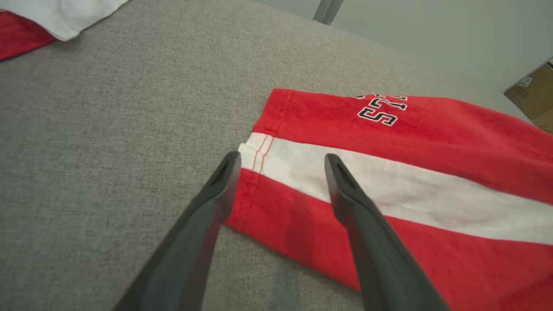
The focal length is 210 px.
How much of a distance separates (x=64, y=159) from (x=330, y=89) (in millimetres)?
196

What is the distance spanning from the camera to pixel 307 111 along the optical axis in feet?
0.539

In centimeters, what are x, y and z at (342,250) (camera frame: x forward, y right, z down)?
(12.1, 3.9, 5.8)

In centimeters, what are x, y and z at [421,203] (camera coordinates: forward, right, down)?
(15.0, 10.6, 3.9)

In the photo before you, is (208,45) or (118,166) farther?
(208,45)

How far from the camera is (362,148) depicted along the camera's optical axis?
15.6cm

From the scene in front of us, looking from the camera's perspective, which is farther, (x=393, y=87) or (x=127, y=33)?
(x=393, y=87)

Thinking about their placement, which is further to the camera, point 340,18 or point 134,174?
point 340,18

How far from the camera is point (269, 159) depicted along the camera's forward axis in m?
0.138

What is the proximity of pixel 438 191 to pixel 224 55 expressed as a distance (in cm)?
20.0

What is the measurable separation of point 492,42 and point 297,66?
33.50 inches

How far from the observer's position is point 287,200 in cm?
12.7

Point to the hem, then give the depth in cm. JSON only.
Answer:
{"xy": [259, 142], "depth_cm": 14.3}

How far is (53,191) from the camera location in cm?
9.3

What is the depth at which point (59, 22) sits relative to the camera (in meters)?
0.126

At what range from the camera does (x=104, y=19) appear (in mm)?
159

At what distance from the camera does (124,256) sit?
3.61 inches

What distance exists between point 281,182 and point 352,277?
0.066m
